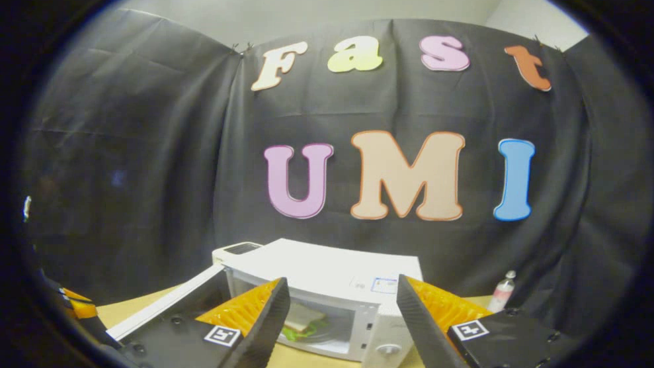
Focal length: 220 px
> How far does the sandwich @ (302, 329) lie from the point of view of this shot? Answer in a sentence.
The estimated depth of the sandwich @ (302, 329) from the camera is 15 in.
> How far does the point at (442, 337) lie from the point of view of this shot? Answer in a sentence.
The estimated depth of the point at (442, 337) from the camera is 2 in.
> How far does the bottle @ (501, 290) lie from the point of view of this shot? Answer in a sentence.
The estimated depth of the bottle @ (501, 290) from the camera is 16 in.
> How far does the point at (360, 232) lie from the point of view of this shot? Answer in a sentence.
The estimated depth of the point at (360, 232) from the camera is 26 in.
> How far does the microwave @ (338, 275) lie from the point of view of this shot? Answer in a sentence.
The estimated depth of the microwave @ (338, 275) from the camera is 15 in.
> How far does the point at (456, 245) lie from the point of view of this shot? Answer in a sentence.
The estimated depth of the point at (456, 245) from the camera is 22 in.
